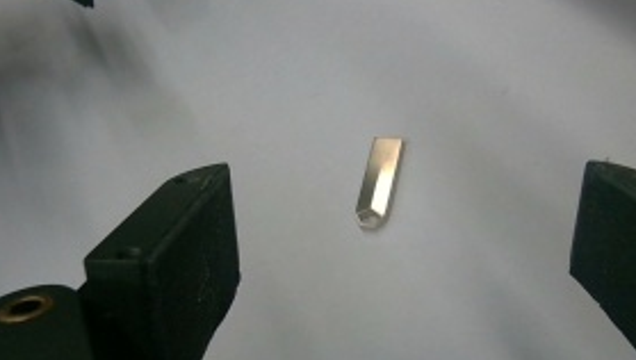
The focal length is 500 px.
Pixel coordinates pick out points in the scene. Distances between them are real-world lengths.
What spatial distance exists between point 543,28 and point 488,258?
101 millimetres

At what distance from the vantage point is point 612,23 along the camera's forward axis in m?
0.185

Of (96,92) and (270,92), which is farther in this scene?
(96,92)

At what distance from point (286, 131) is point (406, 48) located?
0.065 meters

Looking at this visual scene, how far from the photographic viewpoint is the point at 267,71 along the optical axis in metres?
0.247

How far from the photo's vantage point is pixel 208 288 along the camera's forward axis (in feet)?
0.290

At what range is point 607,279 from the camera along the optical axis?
0.283 ft

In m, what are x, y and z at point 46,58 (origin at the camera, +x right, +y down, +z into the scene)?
(-0.166, -0.075, 0.328)

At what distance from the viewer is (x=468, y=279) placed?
0.534 feet

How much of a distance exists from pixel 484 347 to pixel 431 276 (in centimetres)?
2.9

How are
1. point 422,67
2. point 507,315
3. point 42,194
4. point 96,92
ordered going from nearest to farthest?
point 507,315, point 422,67, point 42,194, point 96,92

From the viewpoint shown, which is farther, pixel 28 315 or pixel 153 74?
pixel 153 74

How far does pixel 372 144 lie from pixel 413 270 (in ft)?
0.184

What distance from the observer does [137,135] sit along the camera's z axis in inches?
10.33

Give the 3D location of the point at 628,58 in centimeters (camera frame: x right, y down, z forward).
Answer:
(11.6, -4.6, 17.6)

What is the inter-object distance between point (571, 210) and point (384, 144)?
0.075 m

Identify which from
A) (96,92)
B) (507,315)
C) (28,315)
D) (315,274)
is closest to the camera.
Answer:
(28,315)

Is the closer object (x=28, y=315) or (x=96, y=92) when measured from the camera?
(x=28, y=315)

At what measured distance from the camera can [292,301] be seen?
0.607ft

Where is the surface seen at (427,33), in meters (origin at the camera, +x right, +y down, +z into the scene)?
(0.049, -0.065, 0.219)

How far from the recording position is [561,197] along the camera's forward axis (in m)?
0.163

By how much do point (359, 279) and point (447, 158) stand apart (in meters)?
0.057

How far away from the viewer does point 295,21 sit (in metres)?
0.256
